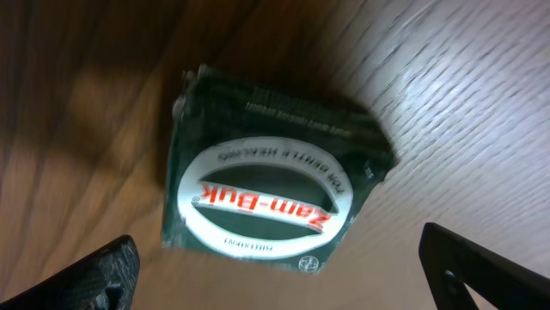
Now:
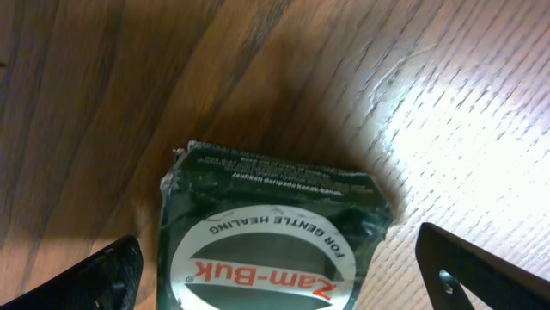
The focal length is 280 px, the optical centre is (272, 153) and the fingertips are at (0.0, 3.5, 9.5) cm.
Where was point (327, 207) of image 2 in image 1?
[336, 145]
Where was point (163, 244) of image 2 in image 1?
[173, 164]
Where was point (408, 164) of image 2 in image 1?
[418, 111]
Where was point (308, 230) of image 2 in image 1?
[314, 165]
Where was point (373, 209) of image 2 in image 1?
[379, 153]
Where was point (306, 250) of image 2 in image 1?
[308, 183]
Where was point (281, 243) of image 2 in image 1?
[286, 174]
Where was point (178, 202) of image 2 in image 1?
[189, 126]
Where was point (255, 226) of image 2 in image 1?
[263, 156]
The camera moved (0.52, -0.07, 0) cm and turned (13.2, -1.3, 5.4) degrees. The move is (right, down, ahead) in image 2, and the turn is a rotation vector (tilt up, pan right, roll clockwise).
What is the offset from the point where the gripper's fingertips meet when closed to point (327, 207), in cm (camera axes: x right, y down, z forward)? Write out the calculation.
In image 1: (336, 145)
Lens distortion: small
Without the rotation = (336, 145) rotated by (-13.2, 1.3, -5.4) degrees = (346, 204)
Parallax in x = 346 - 327 = 19 px
Pixels from centre = 346 - 272 = 74 px
Depth = (focal length × move right - pixels from centre × move ahead) / parallax = (280 × 0.52 - 74 × 0) / 19 = (145.6 - 0) / 19 = 145.6 / 19 = 7.7 cm
Right of the camera = (x - centre x) × depth / focal length = (327 - 272) × 7.7 / 280 = 1.5 cm
Down from the camera = (y - centre y) × depth / focal length = (207 - 153) × 7.7 / 280 = 1.5 cm
From the fingertips = (right, down, depth) - fingertips = (1.5, 1.5, 7.7) - (0.0, 3.5, 9.5) = (1.5, -2.0, -1.8) cm
Between the fingers? no
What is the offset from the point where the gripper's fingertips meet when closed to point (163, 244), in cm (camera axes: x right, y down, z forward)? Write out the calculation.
In image 1: (173, 164)
Lens distortion: small
Without the rotation = (173, 164) rotated by (-13.2, 1.3, -5.4) degrees = (181, 239)
Parallax in x = 181 - 163 = 18 px
Pixels from centre = 181 - 272 = -91 px
Depth = (focal length × move right - pixels from centre × move ahead) / parallax = (280 × 0.52 - (-91) × 0) / 18 = (145.6 - 0) / 18 = 145.6 / 18 = 8.1 cm
Right of the camera = (x - centre x) × depth / focal length = (163 - 272) × 8.1 / 280 = -3.2 cm
Down from the camera = (y - centre y) × depth / focal length = (244 - 153) × 8.1 / 280 = 2.6 cm
From the fingertips = (right, down, depth) - fingertips = (-3.2, 2.6, 8.1) - (0.0, 3.5, 9.5) = (-3.2, -0.9, -1.4) cm
Between the fingers? maybe
